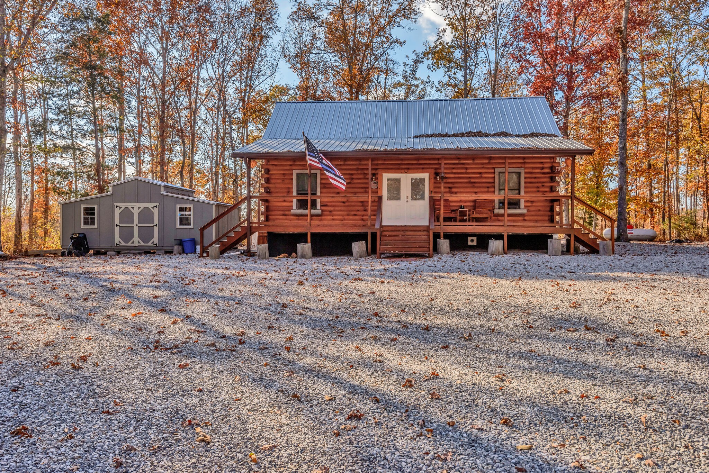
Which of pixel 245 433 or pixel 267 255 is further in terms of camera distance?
pixel 267 255

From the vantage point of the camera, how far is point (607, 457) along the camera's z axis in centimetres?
240

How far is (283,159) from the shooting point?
45.1 ft

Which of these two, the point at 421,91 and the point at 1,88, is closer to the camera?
the point at 1,88

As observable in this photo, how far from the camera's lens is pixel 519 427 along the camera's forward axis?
9.01 feet

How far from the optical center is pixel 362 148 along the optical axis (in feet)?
40.5

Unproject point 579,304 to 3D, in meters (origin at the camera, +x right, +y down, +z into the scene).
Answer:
(3.54, 1.08, 6.01)

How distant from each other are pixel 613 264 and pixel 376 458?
9.96 m

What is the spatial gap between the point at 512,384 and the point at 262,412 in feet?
7.18

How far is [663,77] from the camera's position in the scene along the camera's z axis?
2230cm

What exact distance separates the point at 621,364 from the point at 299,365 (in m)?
3.25

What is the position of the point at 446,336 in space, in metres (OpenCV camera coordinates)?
(1.15, 1.24, 4.73)

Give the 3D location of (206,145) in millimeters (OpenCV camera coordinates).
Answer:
(-11125, -6828, 28547)

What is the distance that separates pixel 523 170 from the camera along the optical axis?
1394 centimetres

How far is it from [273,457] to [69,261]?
13.5m

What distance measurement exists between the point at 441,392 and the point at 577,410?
1041 mm

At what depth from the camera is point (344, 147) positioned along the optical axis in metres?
12.8

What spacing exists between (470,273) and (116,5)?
22.7m

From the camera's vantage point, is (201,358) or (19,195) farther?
(19,195)

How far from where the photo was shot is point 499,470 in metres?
2.29

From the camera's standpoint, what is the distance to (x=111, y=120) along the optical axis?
22.3 m

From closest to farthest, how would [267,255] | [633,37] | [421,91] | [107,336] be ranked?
1. [107,336]
2. [267,255]
3. [633,37]
4. [421,91]

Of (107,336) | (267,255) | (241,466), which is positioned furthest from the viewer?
(267,255)
